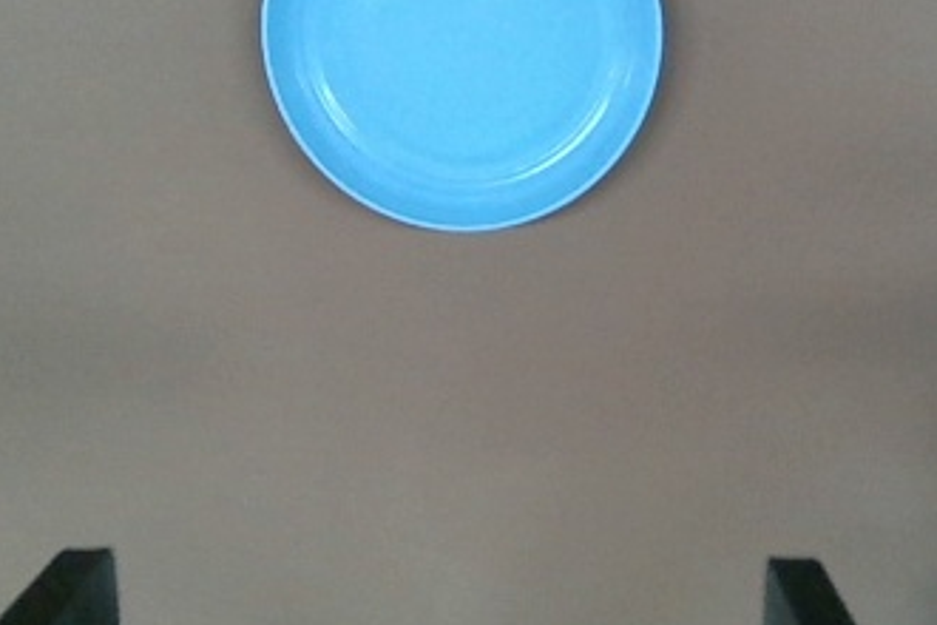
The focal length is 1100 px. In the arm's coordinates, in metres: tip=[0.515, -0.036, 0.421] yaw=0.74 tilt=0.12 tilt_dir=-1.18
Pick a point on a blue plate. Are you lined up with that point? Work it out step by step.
Blue plate: at (464, 7)
Where the gripper would land: (528, 114)
Gap right in the image ≈ -0.032 m
Gap up in the image ≈ 0.055 m
Image right, in the arm's axes = (cos(yaw), sin(yaw)) = (cos(0.74), sin(0.74)) = (0.738, 0.674)
Image up, in the arm's axes = (-sin(yaw), cos(yaw)) = (-0.674, 0.738)
Move = gap right × image right + gap up × image up = -0.032 × (0.738, 0.674) + 0.055 × (-0.674, 0.738) = (-0.061, 0.019) m
New position = tip + move = (0.515, -0.036) + (-0.061, 0.019) = (0.454, -0.017) m
Distance to move = √((-0.061)² + 0.019²) = 0.064 m
Lined up (within 0.02 m)? 0.064 ≥ 0.02, so no
